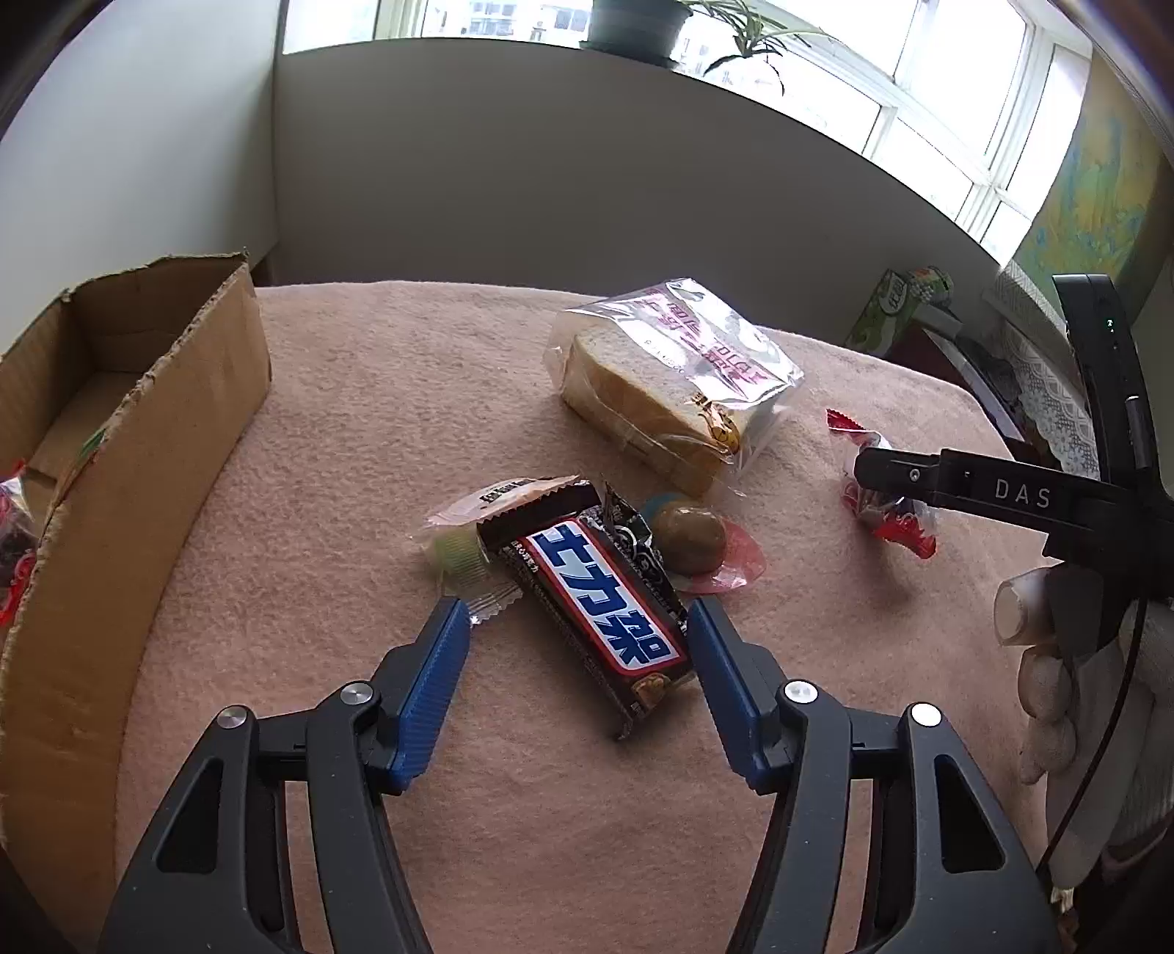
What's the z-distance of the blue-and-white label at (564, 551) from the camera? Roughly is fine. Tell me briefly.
14 cm or so.
